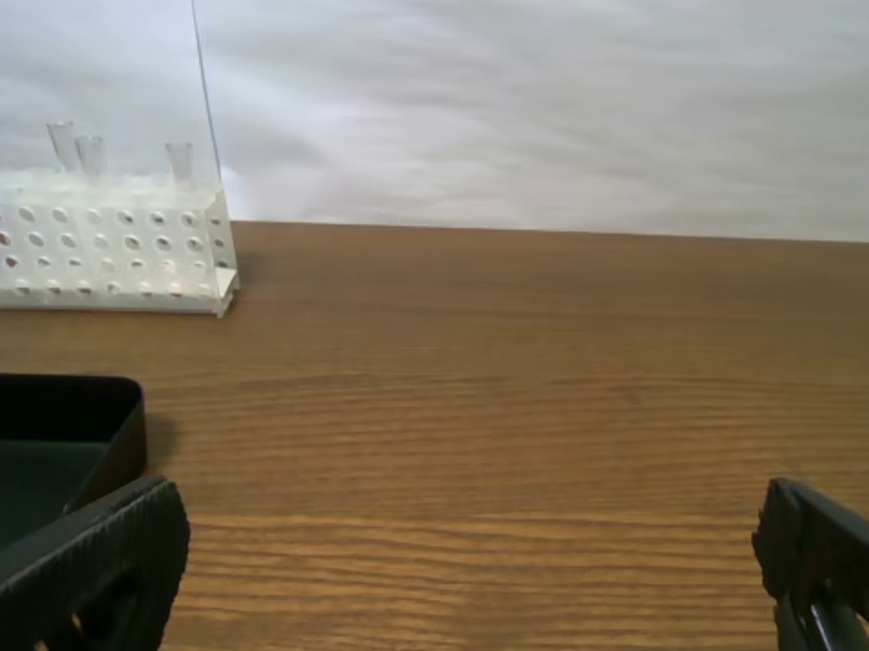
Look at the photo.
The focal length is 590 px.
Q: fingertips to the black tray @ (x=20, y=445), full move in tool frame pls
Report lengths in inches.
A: 10 to the left / 5 down / 7 forward
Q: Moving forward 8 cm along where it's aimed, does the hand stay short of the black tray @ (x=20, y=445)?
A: yes
